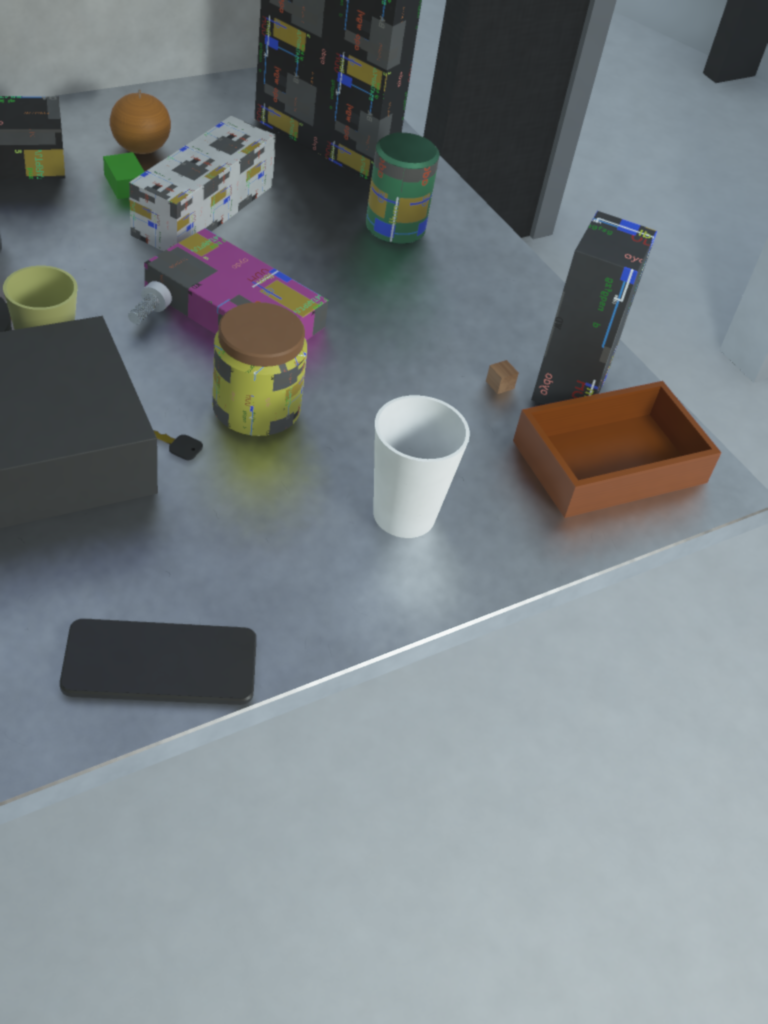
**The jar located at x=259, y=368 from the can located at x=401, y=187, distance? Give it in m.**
Roughly 0.38 m

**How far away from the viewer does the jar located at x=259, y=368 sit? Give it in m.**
Roughly 1.12 m

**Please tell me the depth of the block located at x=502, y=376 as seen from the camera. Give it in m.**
Roughly 1.27 m

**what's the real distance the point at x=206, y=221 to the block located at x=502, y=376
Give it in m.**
Roughly 0.40 m

